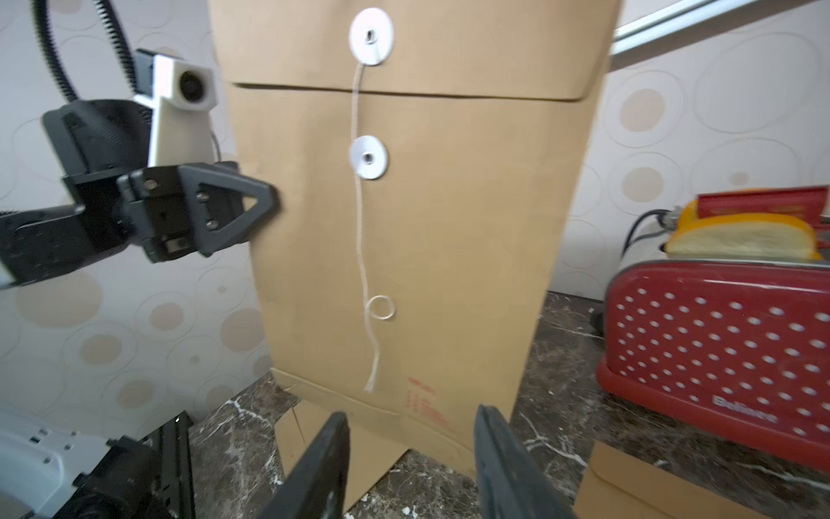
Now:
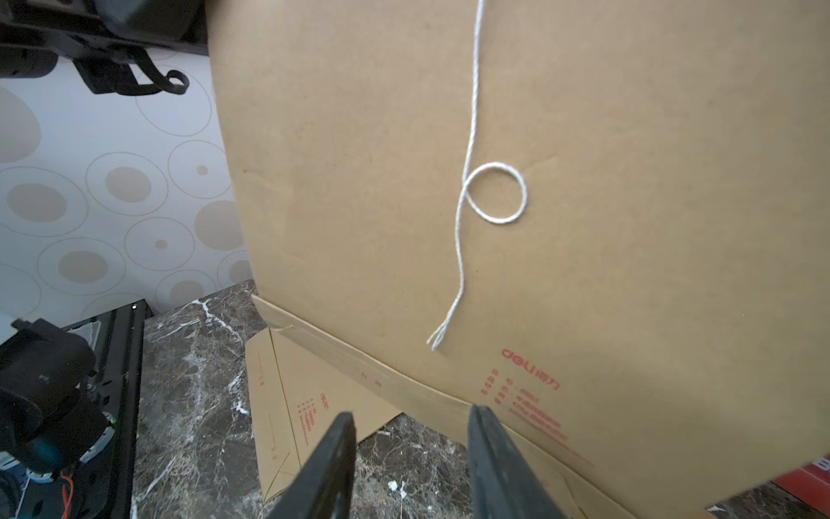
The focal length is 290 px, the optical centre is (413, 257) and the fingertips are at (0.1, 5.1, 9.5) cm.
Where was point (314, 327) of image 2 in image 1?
[310, 382]
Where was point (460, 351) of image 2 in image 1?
[389, 385]
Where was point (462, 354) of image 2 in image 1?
[391, 386]
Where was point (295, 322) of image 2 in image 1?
[298, 382]
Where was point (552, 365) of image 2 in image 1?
[430, 382]
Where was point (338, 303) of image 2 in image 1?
[323, 365]
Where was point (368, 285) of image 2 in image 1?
[336, 349]
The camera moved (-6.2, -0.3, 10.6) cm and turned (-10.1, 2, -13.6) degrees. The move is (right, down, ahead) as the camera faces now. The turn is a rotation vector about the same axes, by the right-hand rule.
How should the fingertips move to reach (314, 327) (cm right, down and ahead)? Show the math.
In image 1: (310, 382)
Lens distortion: small, but non-square pixels can throw off triangulation
Estimated depth ≈ 18.6 cm
Right of the camera ≈ -6.4 cm
Down from the camera ≈ 4.2 cm
From the fingertips = (right, down, depth) − fingertips = (-6.4, 4.2, 18.6) − (0.1, 5.1, 9.5) = (-6.5, -0.9, 9.1) cm
Between the fingers? no
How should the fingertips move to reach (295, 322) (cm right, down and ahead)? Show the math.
In image 1: (298, 382)
Lens distortion: small, but non-square pixels can throw off triangulation
Estimated depth ≈ 19.5 cm
Right of the camera ≈ -7.9 cm
Down from the camera ≈ 4.1 cm
From the fingertips = (right, down, depth) − fingertips = (-7.9, 4.1, 19.5) − (0.1, 5.1, 9.5) = (-8.0, -1.0, 10.0) cm
Between the fingers? no
